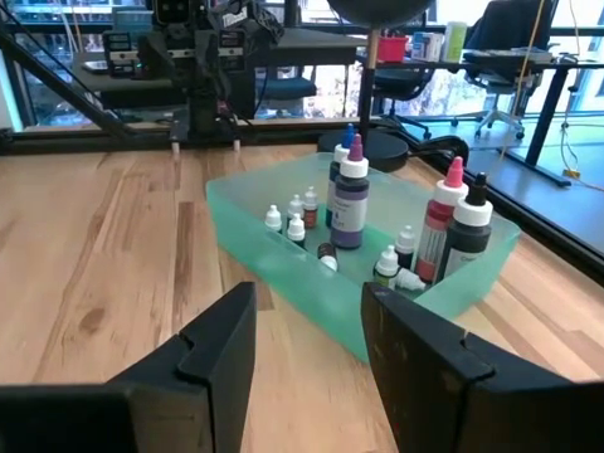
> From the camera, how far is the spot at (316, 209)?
48.4 centimeters
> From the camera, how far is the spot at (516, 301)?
38.4 centimeters
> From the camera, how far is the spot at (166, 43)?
51.6 centimeters
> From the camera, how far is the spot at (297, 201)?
45.4 centimeters
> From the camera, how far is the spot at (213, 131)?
72.5 centimeters
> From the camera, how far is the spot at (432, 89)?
371.4 centimeters
